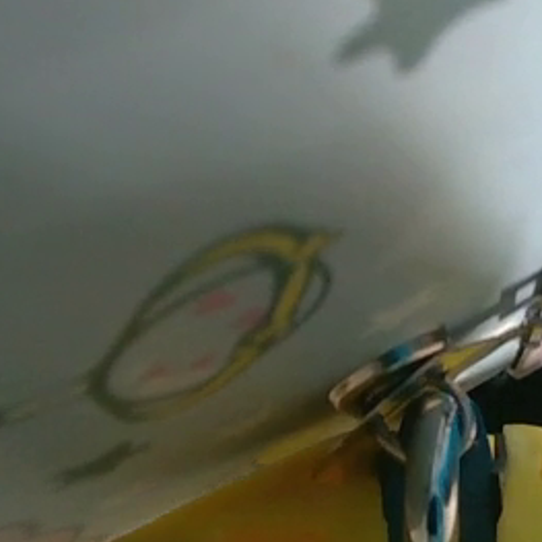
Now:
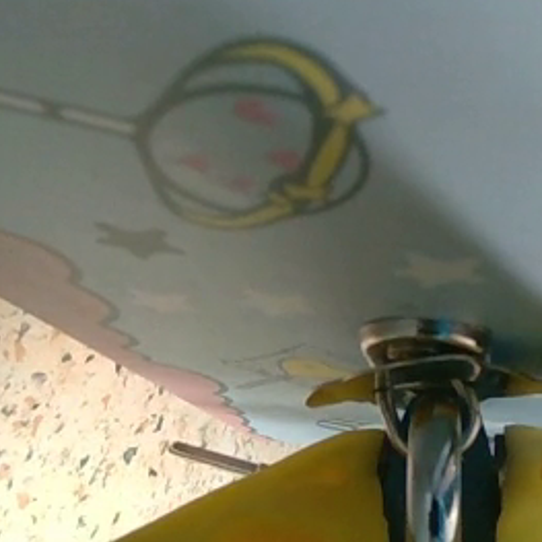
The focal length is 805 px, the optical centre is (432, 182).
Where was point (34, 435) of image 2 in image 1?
out of view
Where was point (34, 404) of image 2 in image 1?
out of view
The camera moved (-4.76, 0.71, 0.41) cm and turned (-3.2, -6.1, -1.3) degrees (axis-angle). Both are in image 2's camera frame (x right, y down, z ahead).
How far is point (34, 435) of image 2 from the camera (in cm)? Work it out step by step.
In image 1: out of view, so can't triangulate
Depth by eye ≈ 12.2 cm
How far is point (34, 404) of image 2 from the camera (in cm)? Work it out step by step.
In image 1: out of view, so can't triangulate
Depth by eye ≈ 12.1 cm
